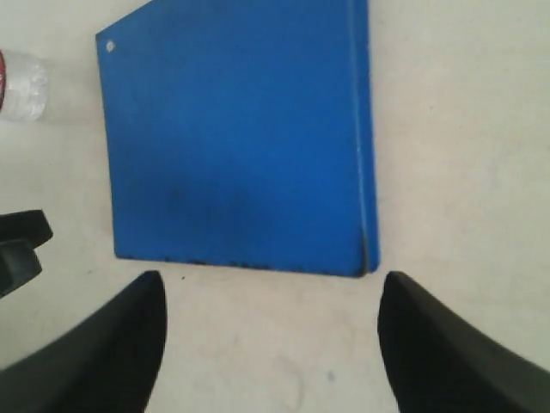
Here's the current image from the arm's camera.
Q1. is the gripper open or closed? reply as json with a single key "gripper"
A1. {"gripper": "open"}

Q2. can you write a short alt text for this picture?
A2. a blue, flat folder-like object lies on a pale surface in front of a robot gripper's dark fingers.

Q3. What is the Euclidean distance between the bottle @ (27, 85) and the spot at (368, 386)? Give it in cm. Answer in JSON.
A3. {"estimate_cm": 35.0}

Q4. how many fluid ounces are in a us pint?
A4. 16 fluid ounces

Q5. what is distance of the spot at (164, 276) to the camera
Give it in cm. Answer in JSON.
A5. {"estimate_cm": 26.6}

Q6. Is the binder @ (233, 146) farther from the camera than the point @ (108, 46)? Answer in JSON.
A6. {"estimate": false}

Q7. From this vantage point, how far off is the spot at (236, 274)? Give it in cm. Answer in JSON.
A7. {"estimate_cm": 22.3}

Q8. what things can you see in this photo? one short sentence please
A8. there's a flat blue folder-like object, part of a clear container with a red top, a black object at the left edge and two dark gripper fingers, all over a pale surface.

